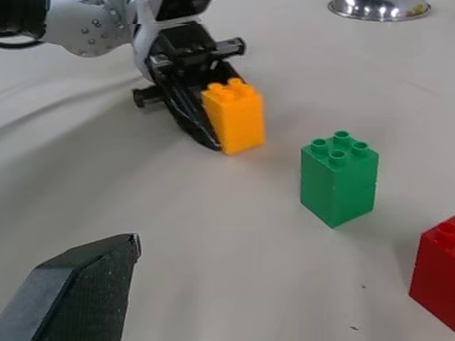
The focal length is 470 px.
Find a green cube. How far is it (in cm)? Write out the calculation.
Position in the image: (337, 175)
Opposite edges: (339, 131), (339, 225)
Apparent size = 225 - 131 = 94 px
Real size ≈ 5.3 cm
Depth = focal length * real size / apparent size = 470 * 5.3 / 94 = 26.5 cm
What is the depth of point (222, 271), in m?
0.246
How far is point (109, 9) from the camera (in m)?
0.377
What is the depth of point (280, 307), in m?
0.225
